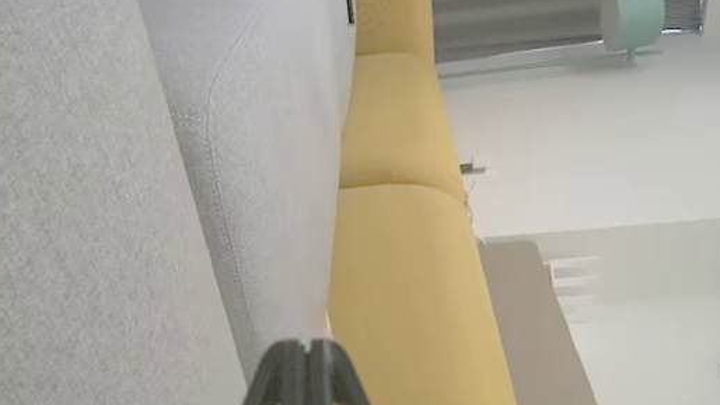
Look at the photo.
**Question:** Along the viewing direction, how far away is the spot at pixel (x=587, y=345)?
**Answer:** 203.1 cm

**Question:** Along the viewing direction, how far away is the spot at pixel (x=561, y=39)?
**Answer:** 394.1 cm

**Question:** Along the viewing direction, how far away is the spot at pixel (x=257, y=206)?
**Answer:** 70.7 cm

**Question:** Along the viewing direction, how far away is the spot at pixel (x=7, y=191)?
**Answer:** 20.8 cm

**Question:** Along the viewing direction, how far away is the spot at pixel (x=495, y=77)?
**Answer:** 359.8 cm

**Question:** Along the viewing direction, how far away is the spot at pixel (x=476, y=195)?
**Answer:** 242.6 cm

